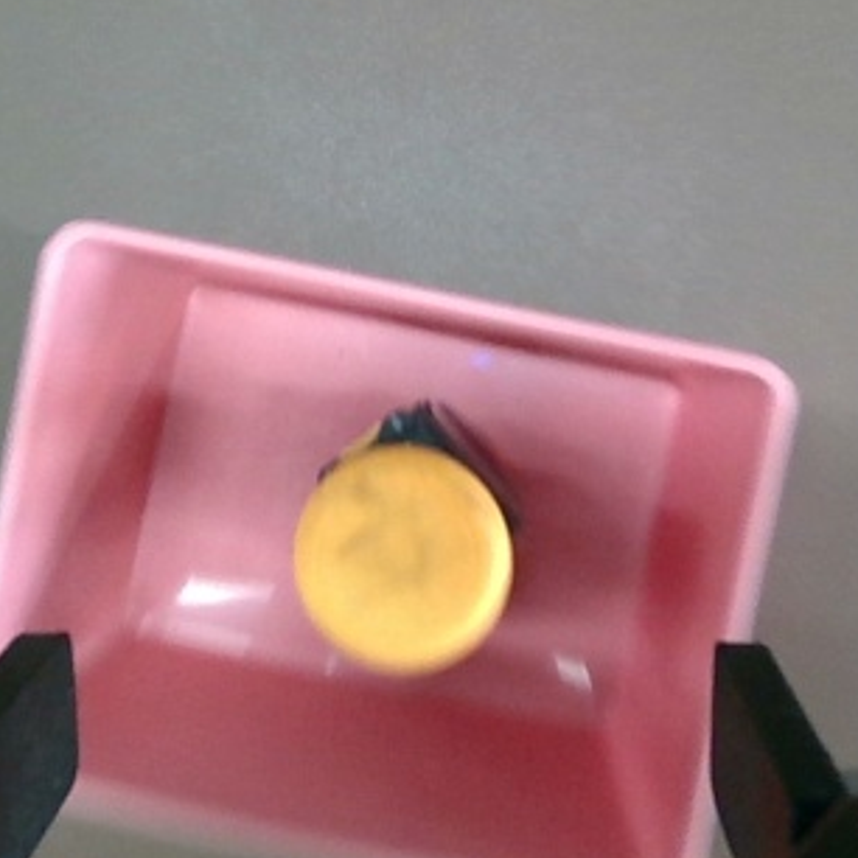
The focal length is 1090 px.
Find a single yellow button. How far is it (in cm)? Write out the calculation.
Position in the image: (402, 564)
Edges: (336, 461), (480, 640)
Apparent span = sqrt((480 - 336)^2 + (640 - 461)^2) = 230 px
Actual span: about 4.0 cm
Depth = focal length * actual span / apparent span = 1090 * 4.0 / 230 = 19.0 cm
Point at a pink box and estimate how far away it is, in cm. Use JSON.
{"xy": [74, 438], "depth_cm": 22.0}
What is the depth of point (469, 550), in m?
0.187
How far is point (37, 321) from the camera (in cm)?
20.1
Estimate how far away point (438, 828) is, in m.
0.218
